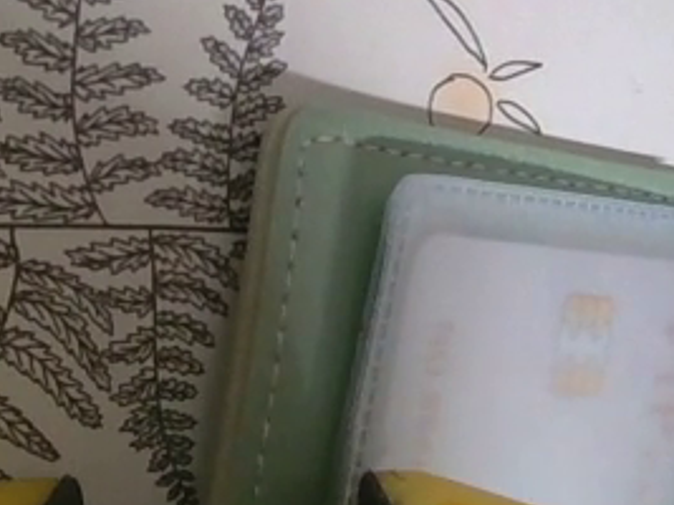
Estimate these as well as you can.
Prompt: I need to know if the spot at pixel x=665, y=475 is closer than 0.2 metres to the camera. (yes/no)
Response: yes

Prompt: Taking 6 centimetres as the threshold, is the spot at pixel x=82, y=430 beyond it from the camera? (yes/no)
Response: yes

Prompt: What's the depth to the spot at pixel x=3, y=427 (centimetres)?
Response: 8.9 centimetres

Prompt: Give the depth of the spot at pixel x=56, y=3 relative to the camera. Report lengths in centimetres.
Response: 8.4 centimetres

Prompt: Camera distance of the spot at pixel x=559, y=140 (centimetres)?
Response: 11.8 centimetres

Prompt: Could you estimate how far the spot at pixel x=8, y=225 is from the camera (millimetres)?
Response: 86 millimetres

